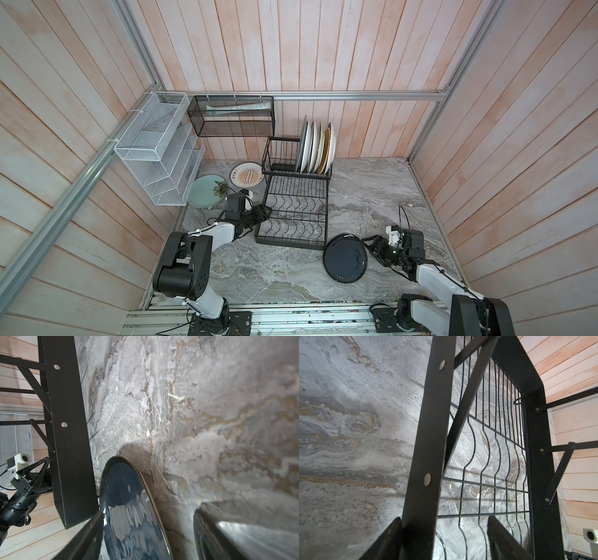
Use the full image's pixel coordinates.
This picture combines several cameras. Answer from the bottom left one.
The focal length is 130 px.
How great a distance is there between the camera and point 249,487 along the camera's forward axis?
0.070 metres

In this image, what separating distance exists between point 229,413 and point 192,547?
100 mm

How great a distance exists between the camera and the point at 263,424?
63 mm

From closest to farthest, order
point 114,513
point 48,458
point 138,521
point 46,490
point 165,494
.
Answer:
point 165,494 → point 138,521 → point 114,513 → point 48,458 → point 46,490

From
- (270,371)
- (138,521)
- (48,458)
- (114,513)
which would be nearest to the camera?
(270,371)

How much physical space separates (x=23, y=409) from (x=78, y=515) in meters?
0.827

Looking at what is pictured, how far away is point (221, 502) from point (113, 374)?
7.34 inches

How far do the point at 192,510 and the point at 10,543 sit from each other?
0.901 meters

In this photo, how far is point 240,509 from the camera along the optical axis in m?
0.075

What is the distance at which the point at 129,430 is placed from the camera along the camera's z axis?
0.518 ft

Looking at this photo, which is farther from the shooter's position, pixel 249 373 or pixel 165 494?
pixel 165 494

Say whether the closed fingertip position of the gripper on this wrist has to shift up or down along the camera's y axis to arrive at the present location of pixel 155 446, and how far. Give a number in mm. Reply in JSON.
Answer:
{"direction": "up", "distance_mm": 50}

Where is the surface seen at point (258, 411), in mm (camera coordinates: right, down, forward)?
(55, -17, 64)

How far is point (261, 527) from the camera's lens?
2.69 inches

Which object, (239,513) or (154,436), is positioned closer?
(239,513)

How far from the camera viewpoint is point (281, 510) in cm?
6.2

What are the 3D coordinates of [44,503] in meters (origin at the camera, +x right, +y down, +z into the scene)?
(-0.568, 0.284, 0.678)

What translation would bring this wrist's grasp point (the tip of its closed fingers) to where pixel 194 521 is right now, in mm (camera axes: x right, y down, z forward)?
(36, 3, 0)

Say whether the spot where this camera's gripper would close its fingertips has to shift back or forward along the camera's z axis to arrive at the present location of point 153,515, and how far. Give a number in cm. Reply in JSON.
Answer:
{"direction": "forward", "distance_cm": 2.2}

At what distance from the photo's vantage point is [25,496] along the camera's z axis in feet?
1.114

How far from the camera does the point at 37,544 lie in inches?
24.53

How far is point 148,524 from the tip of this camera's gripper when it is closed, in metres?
0.041

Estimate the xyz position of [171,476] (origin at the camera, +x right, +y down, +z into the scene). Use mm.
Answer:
(19, 24, 112)

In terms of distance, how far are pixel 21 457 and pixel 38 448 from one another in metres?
0.411

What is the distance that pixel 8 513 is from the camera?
1.143ft
